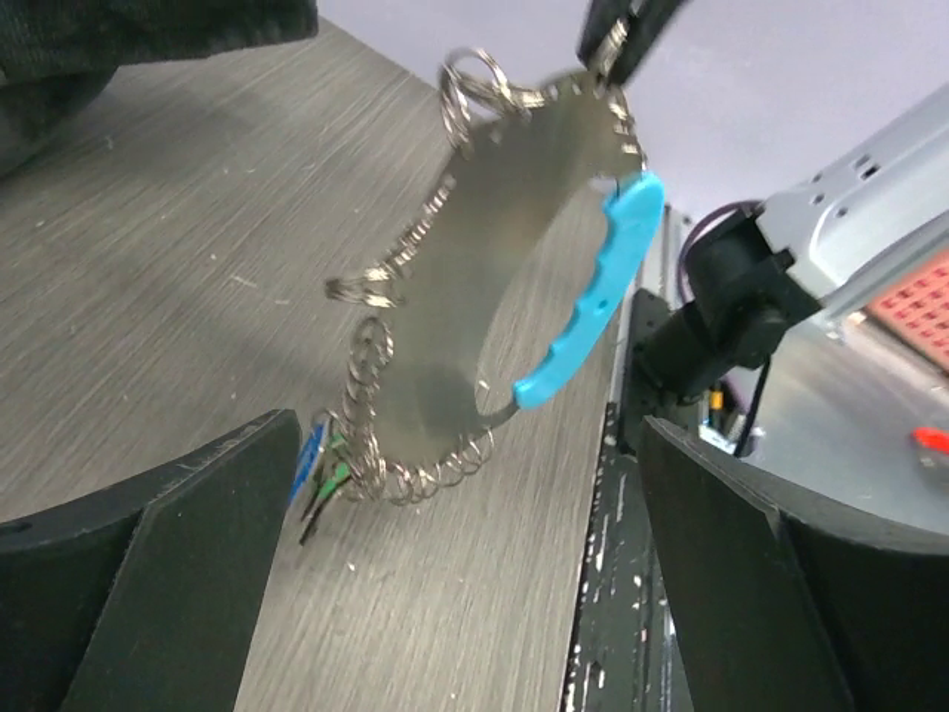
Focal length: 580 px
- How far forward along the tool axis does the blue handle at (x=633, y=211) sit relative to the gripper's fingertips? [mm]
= 93
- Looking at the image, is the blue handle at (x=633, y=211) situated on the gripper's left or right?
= right
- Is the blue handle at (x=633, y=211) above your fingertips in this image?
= yes
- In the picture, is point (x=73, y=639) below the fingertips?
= yes
